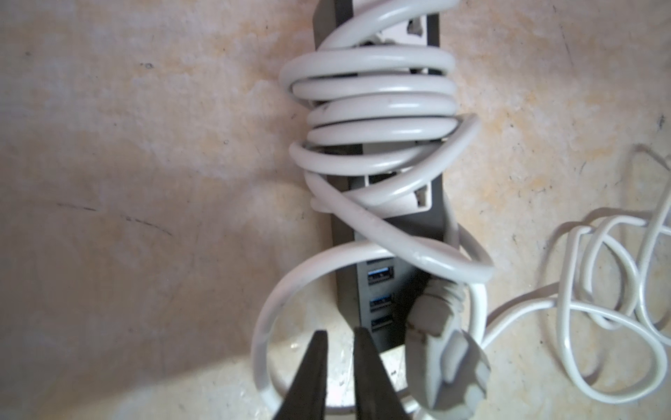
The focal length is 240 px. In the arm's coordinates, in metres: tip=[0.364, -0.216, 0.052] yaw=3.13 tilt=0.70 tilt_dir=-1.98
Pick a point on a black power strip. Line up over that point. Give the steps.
Black power strip: pixel (381, 286)
Going straight down, the gripper lands at: (316, 314)
Gap right in the picture ~ 0.021 m
Gap up in the picture ~ 0.018 m
Picture right, in the arm's axes = (cos(yaw), sin(yaw)) = (cos(3.13), sin(3.13)) = (-1.000, 0.012)
Picture up, in the arm's axes = (-sin(yaw), cos(yaw)) = (-0.012, -1.000)
Move = gap right * picture right + gap up * picture up = 0.021 * (-1.000, 0.012) + 0.018 * (-0.012, -1.000) = (-0.021, -0.018) m
Goal = tip + move = (0.364, -0.216) + (-0.021, -0.018) = (0.343, -0.234) m
Distance to move = sqrt((-0.021)**2 + (-0.018)**2) = 0.028 m
Lined up to begin with (within 0.02 m)? 0.028 >= 0.02, so no
